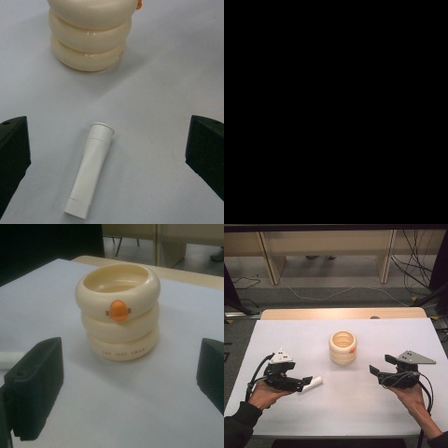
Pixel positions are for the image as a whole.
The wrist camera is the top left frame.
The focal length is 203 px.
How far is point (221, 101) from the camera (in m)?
0.274
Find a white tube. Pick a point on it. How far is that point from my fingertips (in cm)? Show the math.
Where the fingertips would meet: at (109, 125), depth ~ 11.4 cm
White tube: at (91, 169), depth ~ 19.0 cm
Forward = object depth - fingertip depth = 19.0 - 11.4 = 7.6 cm
Right of the fingertips ~ -1.1 cm
Down from the fingertips ~ 4.6 cm
Distance = sqrt(forward**2 + right**2 + down**2) = sqrt(7.6**2 + (-1.1)**2 + 4.6**2) = 9.0 cm
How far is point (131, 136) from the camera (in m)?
0.234
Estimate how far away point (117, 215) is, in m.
0.189
